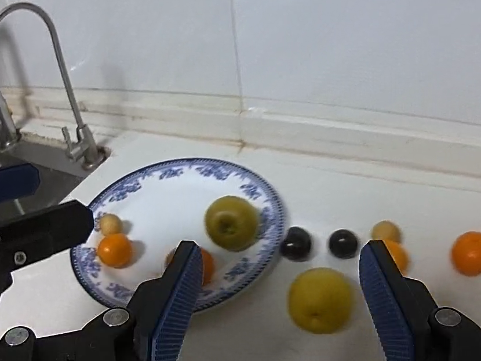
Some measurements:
If the yellow fruit located at (321,301) were picked up and set down at the blue-and-white plate located at (160,171), it would have traveled across the image to the left.
Left/right direction to push the green apple to the yellow fruit located at (321,301): right.
Vertical direction of the yellow fruit located at (321,301) from the green apple in the frame: down
